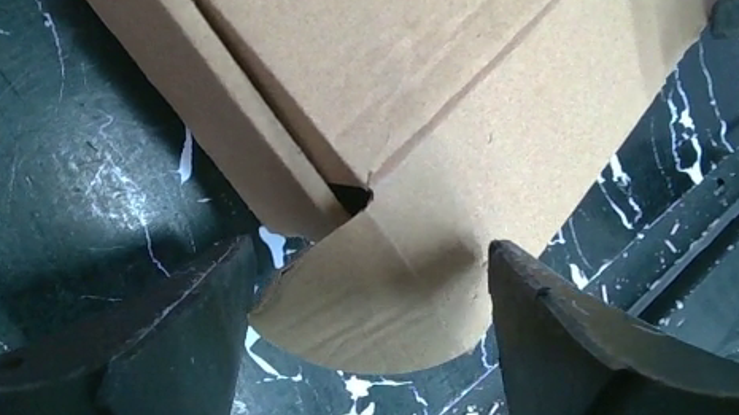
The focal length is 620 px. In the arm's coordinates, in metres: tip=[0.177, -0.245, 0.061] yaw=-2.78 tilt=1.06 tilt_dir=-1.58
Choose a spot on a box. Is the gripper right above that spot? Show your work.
Box: at (413, 0)
Going straight down, the gripper lands at: (367, 253)
Gap right in the picture ~ 0.007 m
Gap up in the picture ~ 0.061 m
Picture right, in the arm's axes = (cos(yaw), sin(yaw)) = (cos(-2.78), sin(-2.78)) = (-0.935, -0.354)
Picture up, in the arm's axes = (-sin(yaw), cos(yaw)) = (0.354, -0.935)
Move = gap right * picture right + gap up * picture up = 0.007 * (-0.935, -0.354) + 0.061 * (0.354, -0.935) = (0.015, -0.060) m
Goal = tip + move = (0.177, -0.245) + (0.015, -0.060) = (0.192, -0.305) m
Length of the move = sqrt(0.015**2 + (-0.060)**2) = 0.062 m
Lined up (within 0.02 m)? 0.062 >= 0.02, so no
